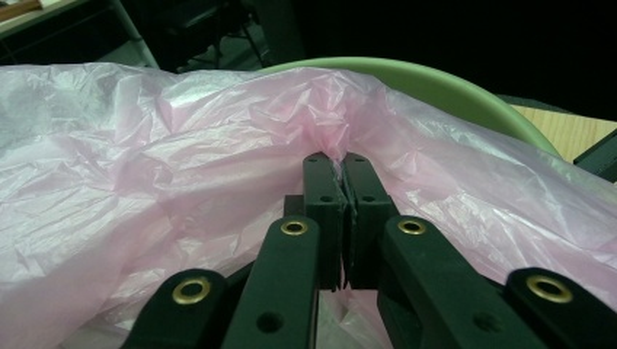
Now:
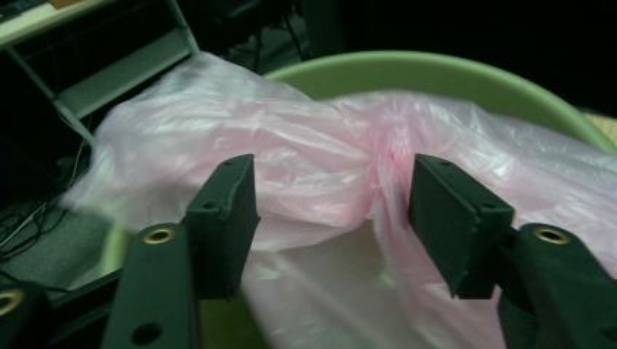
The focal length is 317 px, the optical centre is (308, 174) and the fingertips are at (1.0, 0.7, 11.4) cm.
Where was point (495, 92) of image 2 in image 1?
[440, 91]
